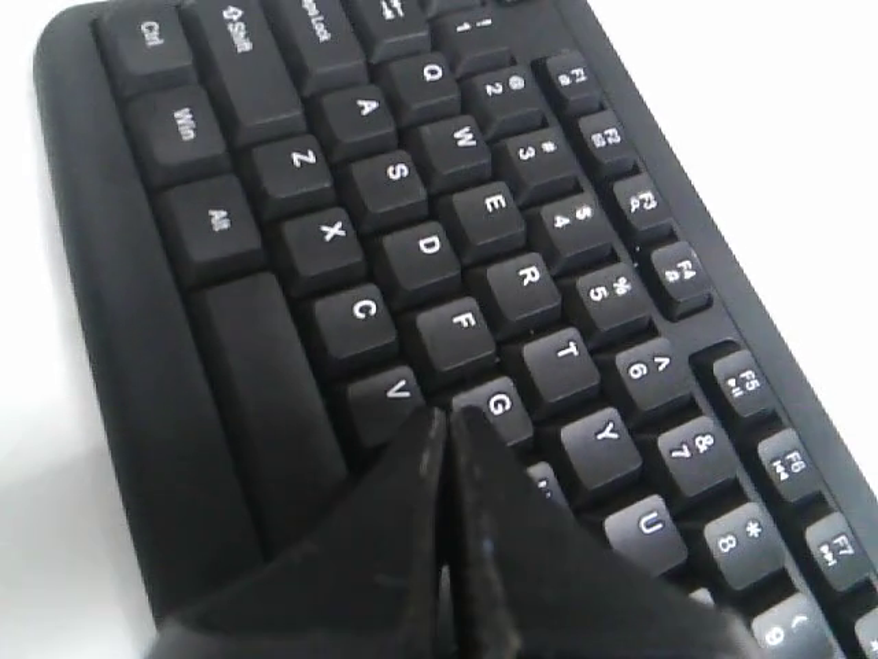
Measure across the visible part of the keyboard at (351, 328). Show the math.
True size ≈ 15.2 cm
Edge pixels: (84, 328), (774, 328)
Size in pixels = 774 - 84 = 690 px
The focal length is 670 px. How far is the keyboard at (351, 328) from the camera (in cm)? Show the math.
Depth = focal length · true size / size in pixels = 670 · 15.2 / 690 = 14.8 cm
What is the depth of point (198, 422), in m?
0.130
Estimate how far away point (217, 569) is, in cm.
12.2
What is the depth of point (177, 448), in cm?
12.8
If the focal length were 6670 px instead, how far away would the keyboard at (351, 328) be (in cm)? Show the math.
Depth = focal length · true size / size in pixels = 6670 · 15.2 / 690 = 146.9 cm
